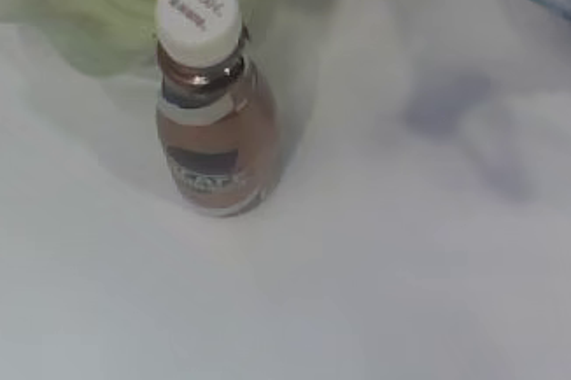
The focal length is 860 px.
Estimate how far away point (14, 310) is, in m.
0.46
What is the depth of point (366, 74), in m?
0.48
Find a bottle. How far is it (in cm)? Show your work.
Position in the image: (216, 112)
Opposite edges: (160, 99), (268, 88)
Size in pixels = sqrt((268 - 160)^2 + (99 - 88)^2) = 109 px
Actual size ≈ 4.9 cm
Distance = focal length * actual size / size in pixels = 860 * 4.9 / 109 = 38.7 cm
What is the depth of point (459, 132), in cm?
46.5
